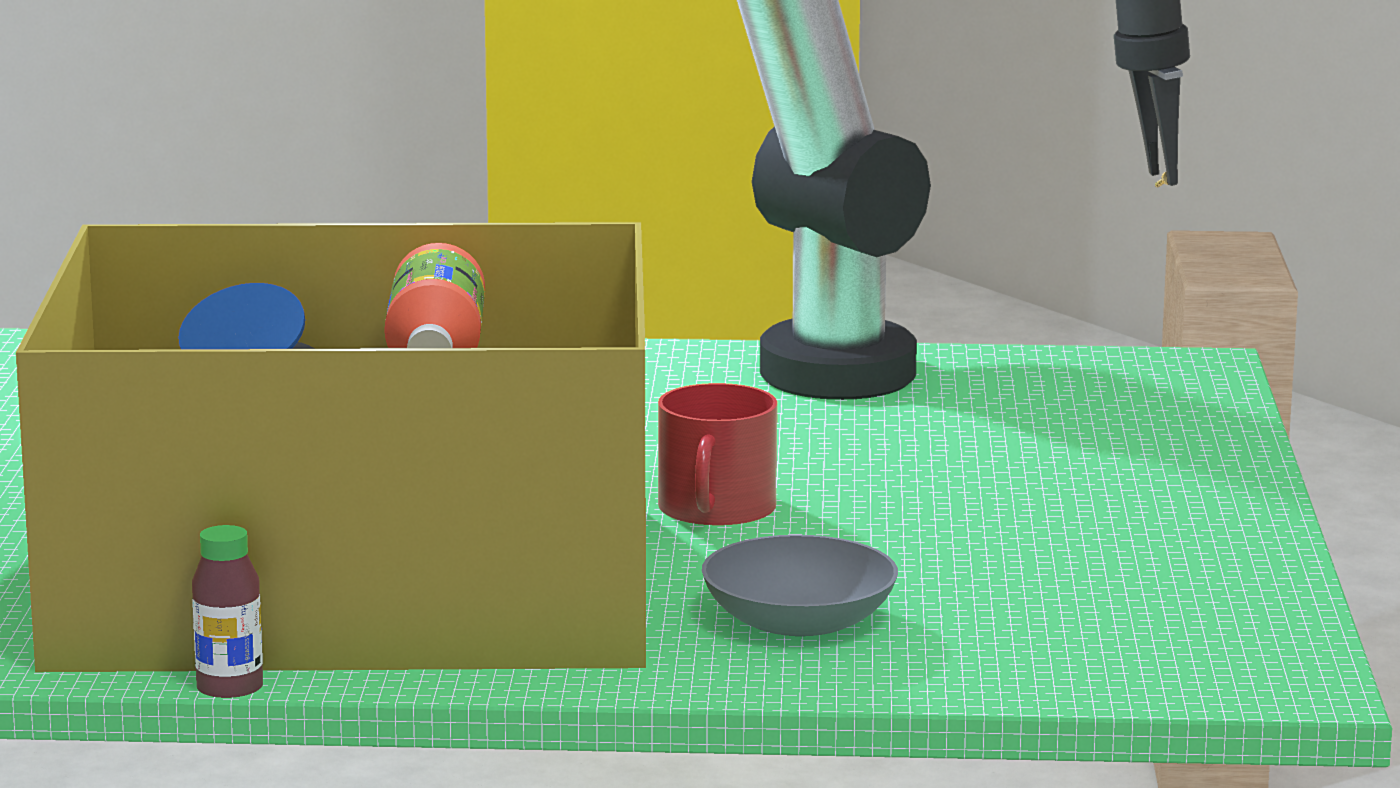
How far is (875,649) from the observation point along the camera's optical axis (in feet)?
7.657

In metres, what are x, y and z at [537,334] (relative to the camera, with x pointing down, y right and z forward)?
(-0.043, -0.118, 2.537)

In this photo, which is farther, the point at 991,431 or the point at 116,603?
the point at 991,431

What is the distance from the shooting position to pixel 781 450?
2.712m

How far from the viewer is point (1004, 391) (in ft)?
9.356

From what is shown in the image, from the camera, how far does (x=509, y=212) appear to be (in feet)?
14.095

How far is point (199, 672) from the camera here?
2258 millimetres

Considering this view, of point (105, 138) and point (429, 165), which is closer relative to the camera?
point (105, 138)

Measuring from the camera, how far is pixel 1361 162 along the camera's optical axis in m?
4.951

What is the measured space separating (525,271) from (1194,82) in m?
2.817

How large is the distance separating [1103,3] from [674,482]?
2.887 meters

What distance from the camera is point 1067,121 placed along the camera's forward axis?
5.412 meters

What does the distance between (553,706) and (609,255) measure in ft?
1.344

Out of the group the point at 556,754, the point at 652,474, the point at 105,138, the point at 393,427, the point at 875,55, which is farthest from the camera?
the point at 875,55

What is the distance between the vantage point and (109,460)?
2247 mm

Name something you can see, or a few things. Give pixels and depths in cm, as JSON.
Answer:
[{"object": "coaster", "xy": [244, 319], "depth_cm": 245.3}, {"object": "bottle", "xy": [226, 615], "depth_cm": 223.5}]

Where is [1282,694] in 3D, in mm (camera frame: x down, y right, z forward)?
(194, 377, 2265)

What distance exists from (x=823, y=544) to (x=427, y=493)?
0.314 m
